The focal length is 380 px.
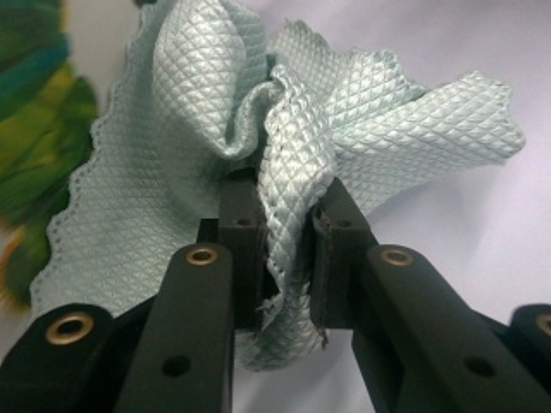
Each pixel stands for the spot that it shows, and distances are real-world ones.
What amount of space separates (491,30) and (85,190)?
0.180m

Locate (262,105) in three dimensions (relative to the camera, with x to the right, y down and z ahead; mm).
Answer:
(-3, -26, 96)

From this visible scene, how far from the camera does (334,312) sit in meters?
0.082

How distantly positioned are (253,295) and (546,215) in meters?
0.108

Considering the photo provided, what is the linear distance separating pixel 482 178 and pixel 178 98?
0.356 feet

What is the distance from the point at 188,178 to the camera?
0.327ft

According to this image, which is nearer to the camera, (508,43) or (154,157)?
(154,157)

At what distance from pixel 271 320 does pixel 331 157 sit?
0.132 ft

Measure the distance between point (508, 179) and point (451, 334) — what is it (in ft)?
0.330

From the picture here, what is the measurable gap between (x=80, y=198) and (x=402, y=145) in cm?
8.3

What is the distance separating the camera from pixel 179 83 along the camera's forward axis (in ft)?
0.288

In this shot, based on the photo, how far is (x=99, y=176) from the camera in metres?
0.096

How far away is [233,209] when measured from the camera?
0.083 metres

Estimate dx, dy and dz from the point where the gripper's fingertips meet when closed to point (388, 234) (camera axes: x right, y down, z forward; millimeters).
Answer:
(32, 7, 9)

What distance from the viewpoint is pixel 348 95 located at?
10.4 centimetres

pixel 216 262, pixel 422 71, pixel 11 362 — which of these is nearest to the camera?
pixel 11 362

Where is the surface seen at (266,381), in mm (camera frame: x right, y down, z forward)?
(-3, 49, 104)

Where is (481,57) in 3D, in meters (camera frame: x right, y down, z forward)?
(0.087, -0.063, 0.163)

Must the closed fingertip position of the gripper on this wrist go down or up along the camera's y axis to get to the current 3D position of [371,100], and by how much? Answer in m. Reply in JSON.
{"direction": "up", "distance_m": 0.030}

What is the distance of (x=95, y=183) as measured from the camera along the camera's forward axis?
95mm

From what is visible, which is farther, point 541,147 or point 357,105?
point 541,147

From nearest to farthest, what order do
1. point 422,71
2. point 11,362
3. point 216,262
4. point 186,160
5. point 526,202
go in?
1. point 11,362
2. point 216,262
3. point 186,160
4. point 526,202
5. point 422,71

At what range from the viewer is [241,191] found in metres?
0.090

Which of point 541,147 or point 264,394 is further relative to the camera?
point 541,147

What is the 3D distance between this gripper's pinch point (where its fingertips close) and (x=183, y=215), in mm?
31

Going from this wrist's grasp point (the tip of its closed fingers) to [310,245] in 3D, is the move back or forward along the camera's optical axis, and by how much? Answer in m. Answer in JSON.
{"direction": "back", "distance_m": 0.023}

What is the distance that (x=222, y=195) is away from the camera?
0.291ft
